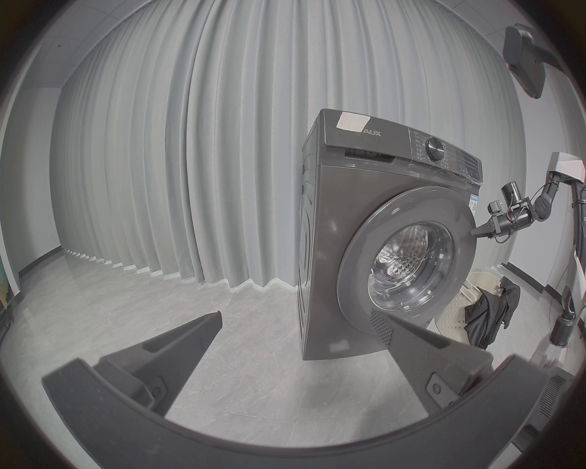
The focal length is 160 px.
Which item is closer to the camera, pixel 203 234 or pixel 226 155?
pixel 226 155

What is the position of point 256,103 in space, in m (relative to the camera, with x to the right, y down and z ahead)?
(-0.185, -0.675, 0.661)

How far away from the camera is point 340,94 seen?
658 mm

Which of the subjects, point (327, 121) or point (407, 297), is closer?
point (327, 121)

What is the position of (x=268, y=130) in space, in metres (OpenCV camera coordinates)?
(-0.128, -0.560, 0.760)

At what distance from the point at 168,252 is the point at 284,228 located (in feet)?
2.87

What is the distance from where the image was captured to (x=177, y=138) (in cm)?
70.4

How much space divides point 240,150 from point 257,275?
0.77 metres

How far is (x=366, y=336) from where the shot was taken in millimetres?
499

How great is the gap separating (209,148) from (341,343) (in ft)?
3.71

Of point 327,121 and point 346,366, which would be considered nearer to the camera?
point 327,121

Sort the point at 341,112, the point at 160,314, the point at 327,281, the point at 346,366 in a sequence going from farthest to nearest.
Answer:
the point at 160,314 > the point at 346,366 > the point at 327,281 > the point at 341,112

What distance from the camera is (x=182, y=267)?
97.6 centimetres

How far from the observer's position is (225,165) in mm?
788

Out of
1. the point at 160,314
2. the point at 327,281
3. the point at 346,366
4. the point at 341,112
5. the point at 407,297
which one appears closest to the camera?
the point at 341,112

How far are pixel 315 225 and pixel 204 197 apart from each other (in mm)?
774

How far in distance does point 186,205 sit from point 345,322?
3.217ft

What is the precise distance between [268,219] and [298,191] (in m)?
0.24

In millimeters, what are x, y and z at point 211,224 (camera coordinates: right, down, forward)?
(-501, -59, 916)

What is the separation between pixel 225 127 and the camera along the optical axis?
2.350 feet

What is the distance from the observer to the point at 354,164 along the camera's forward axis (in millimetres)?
307

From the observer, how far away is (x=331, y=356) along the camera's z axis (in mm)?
540

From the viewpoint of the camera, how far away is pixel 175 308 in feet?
2.50
